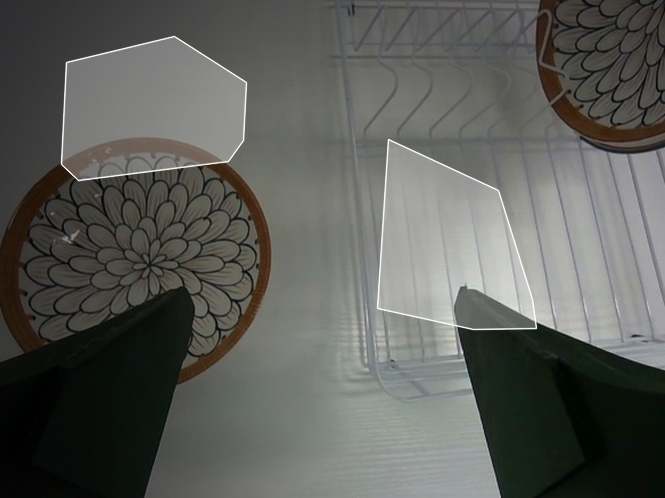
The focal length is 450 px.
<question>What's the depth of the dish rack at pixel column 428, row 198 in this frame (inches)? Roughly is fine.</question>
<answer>16 inches.</answer>
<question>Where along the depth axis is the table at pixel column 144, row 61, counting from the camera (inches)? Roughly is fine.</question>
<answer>17 inches.</answer>
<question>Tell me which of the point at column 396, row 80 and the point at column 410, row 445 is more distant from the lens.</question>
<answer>The point at column 396, row 80.</answer>
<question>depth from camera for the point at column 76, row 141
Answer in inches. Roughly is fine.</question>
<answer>16 inches.</answer>
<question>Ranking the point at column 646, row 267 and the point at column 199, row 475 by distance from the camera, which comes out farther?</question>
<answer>The point at column 646, row 267.</answer>
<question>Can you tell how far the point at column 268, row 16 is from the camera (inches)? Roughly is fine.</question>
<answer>18 inches.</answer>
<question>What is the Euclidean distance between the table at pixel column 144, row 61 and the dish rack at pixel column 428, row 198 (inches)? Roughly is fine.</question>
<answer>12 inches.</answer>
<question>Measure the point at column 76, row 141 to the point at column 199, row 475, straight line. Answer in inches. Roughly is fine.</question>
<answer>12 inches.</answer>
